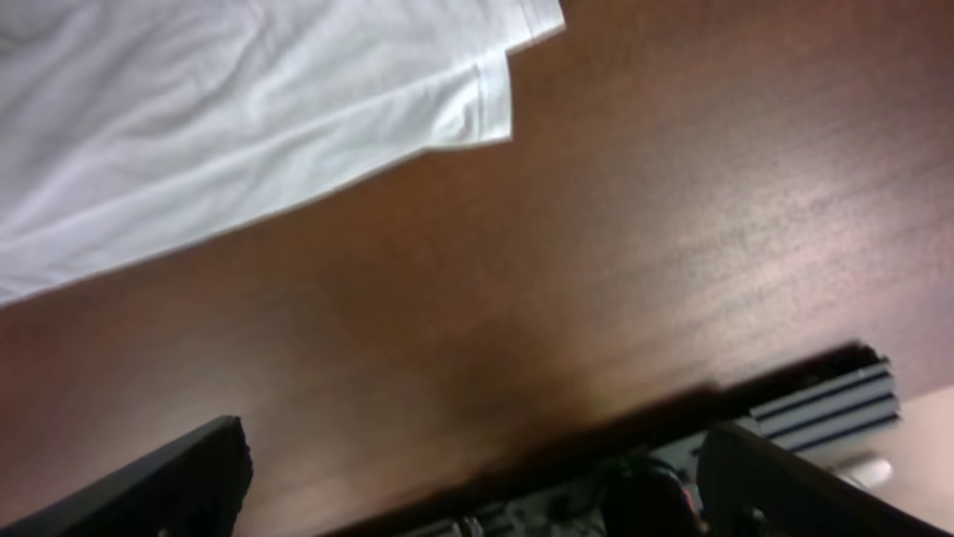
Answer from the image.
In the wrist camera frame, the gripper points at the white cloth at (197, 112) by going up.
Horizontally, the white cloth at (197, 112) is offset from the gripper to the left.
Ignoring sideways offset, the white cloth at (197, 112) is ahead of the fingertips along the gripper's pointing direction by 246 mm.
